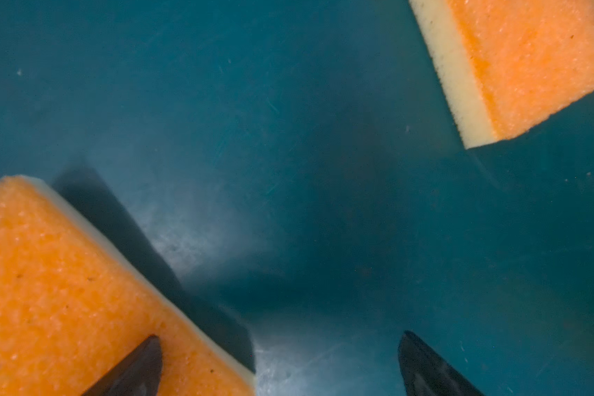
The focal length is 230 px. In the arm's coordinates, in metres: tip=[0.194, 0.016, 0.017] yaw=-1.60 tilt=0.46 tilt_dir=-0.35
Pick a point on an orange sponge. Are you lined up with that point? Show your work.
Orange sponge: at (54, 306)
Going straight down, the gripper lands at: (273, 330)
Gap right in the picture ≈ -0.078 m
Gap up in the picture ≈ 0.021 m
Picture right, in the arm's axes = (cos(yaw), sin(yaw)) = (cos(-1.60), sin(-1.60)) = (-0.029, -1.000)
Picture up, in the arm's axes = (-sin(yaw), cos(yaw)) = (1.000, -0.029)
Move = gap right × picture right + gap up × picture up = -0.078 × (-0.029, -1.000) + 0.021 × (1.000, -0.029) = (0.023, 0.077) m
New position = tip + move = (0.194, 0.016) + (0.023, 0.077) = (0.217, 0.093) m
Distance to move = √(0.023² + 0.077²) = 0.080 m
Lined up (within 0.02 m)? 0.080 ≥ 0.02, so no
